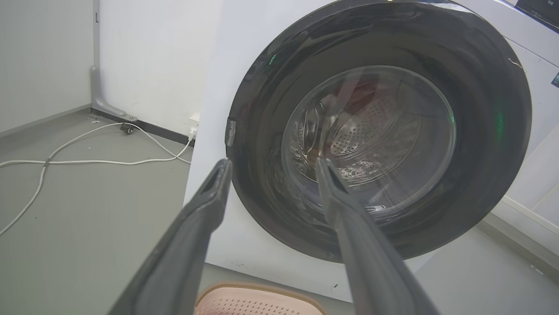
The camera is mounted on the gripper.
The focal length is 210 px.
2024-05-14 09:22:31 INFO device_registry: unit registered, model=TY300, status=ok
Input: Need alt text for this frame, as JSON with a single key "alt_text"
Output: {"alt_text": "Two gripper fingers in front of a white machine with a round black-rimmed door, with a white cable on the grey floor to the left"}
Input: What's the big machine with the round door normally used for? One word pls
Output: Laundry
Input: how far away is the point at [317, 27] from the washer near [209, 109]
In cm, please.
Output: 22.3
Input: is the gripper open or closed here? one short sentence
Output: The gripper is open.
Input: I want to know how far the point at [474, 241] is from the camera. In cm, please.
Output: 116.4
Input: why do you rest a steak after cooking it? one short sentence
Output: Resting lets the juices settle so less runs out when you cut it.
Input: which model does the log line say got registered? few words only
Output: Model TY300
